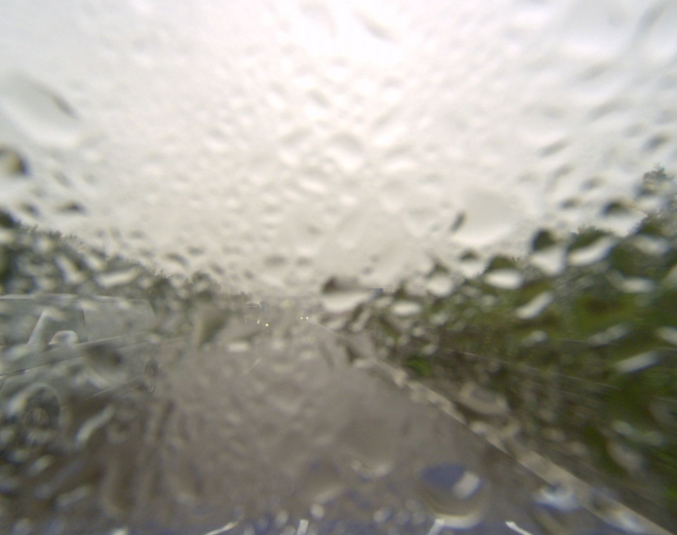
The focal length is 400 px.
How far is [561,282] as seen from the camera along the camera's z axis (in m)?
50.7

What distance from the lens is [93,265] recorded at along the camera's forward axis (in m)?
37.2

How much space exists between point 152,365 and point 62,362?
123 inches

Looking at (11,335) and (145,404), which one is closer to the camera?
(11,335)

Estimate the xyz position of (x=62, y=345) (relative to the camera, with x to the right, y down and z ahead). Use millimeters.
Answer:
(-3328, 934, 4459)

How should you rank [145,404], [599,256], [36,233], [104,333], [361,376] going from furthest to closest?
1. [599,256]
2. [36,233]
3. [361,376]
4. [145,404]
5. [104,333]

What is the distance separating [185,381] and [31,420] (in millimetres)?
5697

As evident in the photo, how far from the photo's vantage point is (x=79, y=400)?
15.9 ft

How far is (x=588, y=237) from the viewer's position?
4709 centimetres

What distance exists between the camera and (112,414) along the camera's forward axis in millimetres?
5673

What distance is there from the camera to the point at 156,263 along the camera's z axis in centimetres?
5304

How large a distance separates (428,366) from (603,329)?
4427 mm

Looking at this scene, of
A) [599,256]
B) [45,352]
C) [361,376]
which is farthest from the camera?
[599,256]

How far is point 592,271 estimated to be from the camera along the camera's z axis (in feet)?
145

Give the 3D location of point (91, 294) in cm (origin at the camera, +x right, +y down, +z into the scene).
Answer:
(-2468, 276, 3777)

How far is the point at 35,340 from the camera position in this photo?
5236 mm

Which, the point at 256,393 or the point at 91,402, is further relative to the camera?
the point at 256,393

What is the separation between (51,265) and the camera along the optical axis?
2847 centimetres

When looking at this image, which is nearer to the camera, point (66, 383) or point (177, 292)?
point (66, 383)

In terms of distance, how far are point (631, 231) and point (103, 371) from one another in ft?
179

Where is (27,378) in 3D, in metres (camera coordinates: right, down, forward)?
(-3.44, 1.22, 4.02)

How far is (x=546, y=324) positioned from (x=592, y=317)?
0.89 meters

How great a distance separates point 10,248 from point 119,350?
87.5 feet
